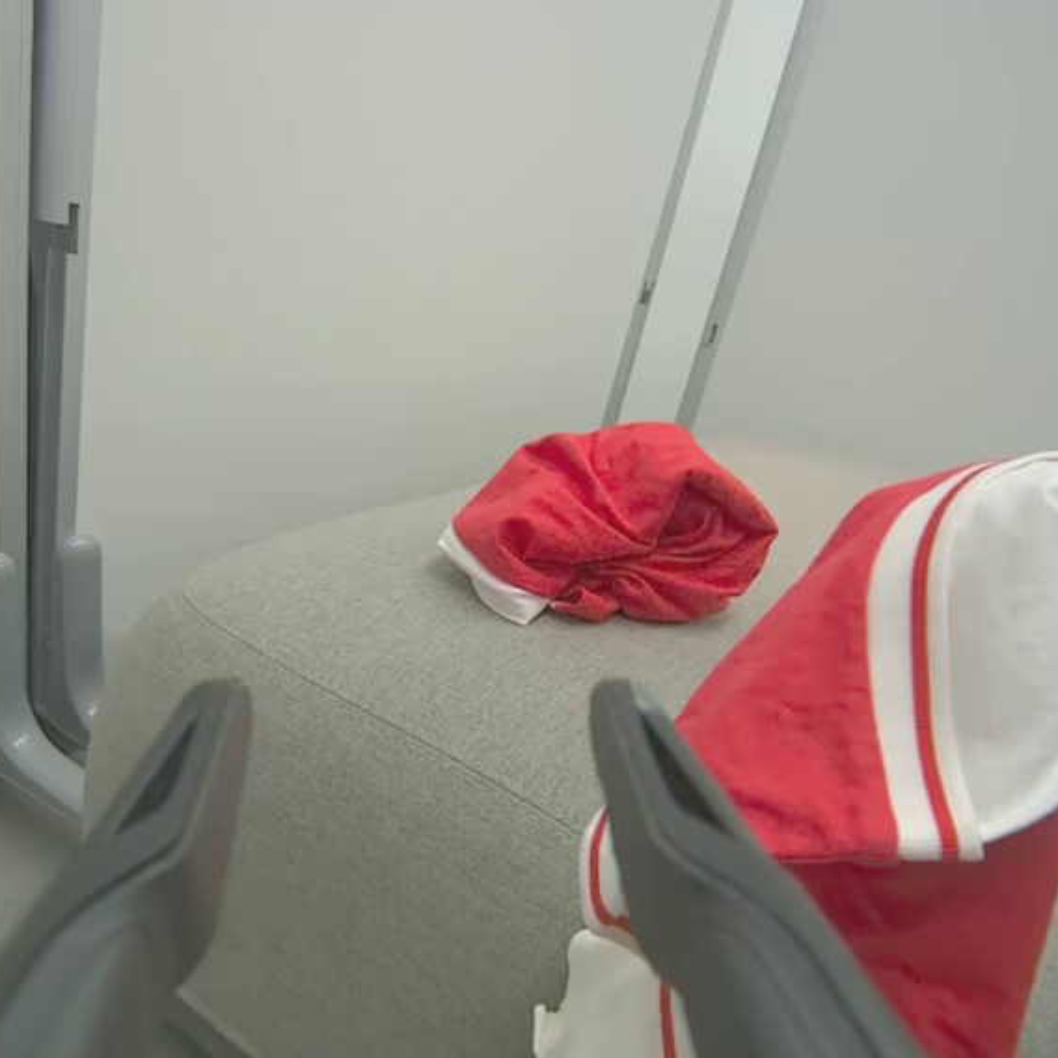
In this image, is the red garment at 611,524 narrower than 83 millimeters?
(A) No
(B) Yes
(A) No
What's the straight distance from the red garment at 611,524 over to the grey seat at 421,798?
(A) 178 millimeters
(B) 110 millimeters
(A) 178 millimeters
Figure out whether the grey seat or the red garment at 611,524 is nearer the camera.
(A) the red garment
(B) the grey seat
(B) the grey seat
